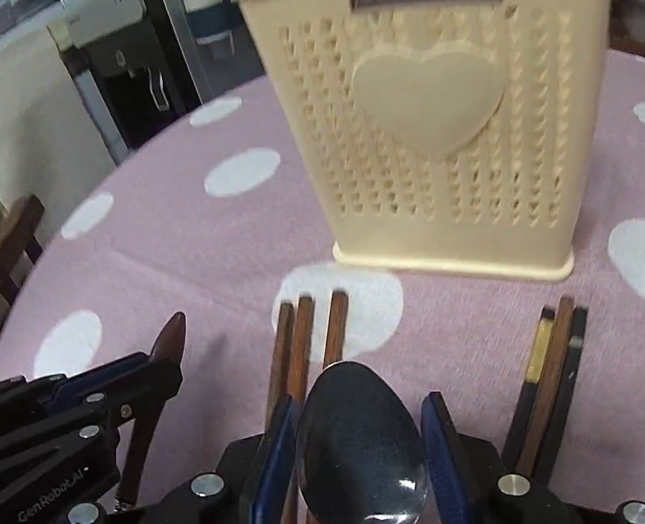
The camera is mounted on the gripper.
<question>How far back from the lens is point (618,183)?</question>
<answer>It's roughly 229 millimetres from the lens.</answer>
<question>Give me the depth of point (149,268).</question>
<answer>It's 292 millimetres away.</answer>
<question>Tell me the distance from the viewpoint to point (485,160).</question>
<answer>162 millimetres from the camera.</answer>
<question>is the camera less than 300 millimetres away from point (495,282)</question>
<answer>Yes</answer>
